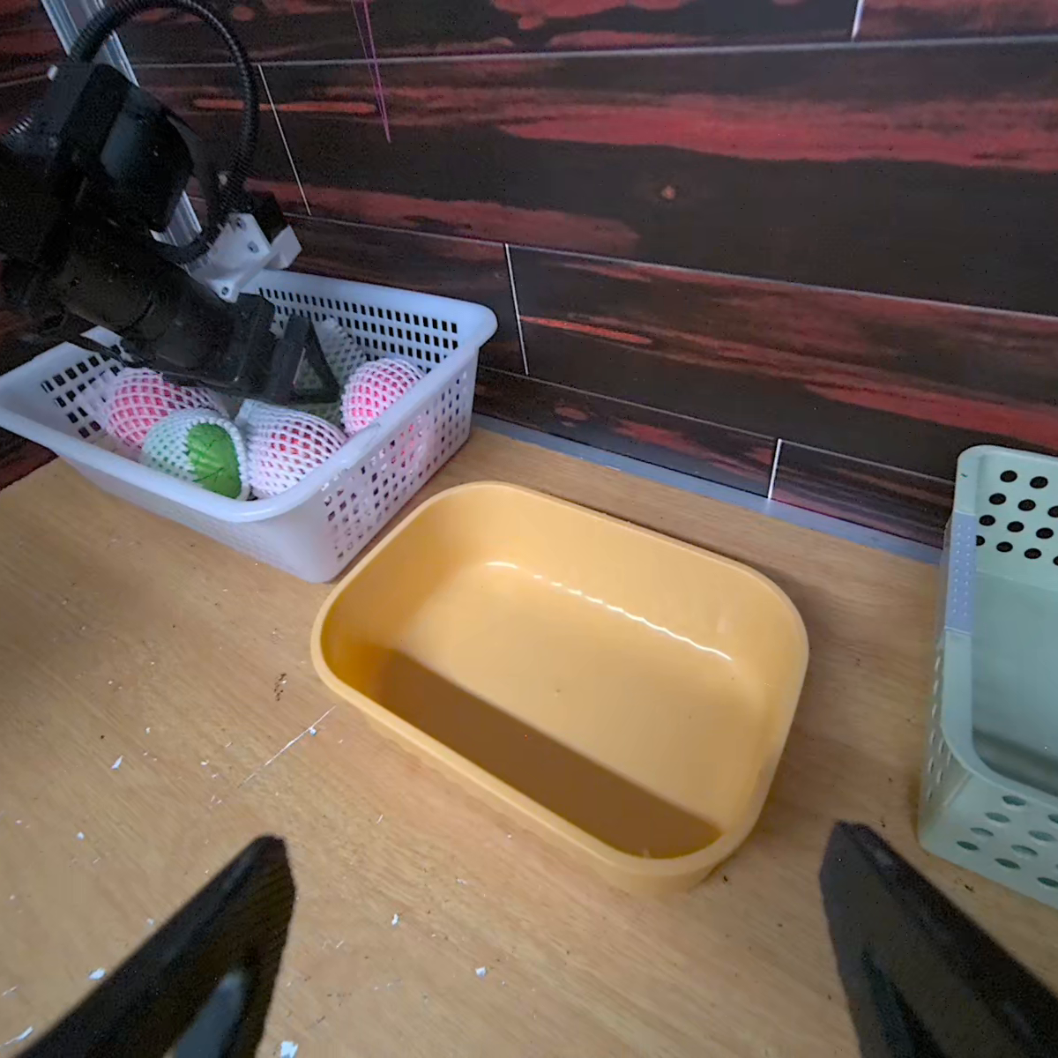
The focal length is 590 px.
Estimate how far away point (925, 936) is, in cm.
7.3
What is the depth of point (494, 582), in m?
0.41
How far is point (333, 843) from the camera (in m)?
0.30
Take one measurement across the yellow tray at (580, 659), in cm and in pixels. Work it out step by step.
Actual size ≈ 16.4 cm
Opposite edges: (485, 793), (659, 534)
Size in pixels = √((659 - 485)² + (793 - 534)²) = 312 px
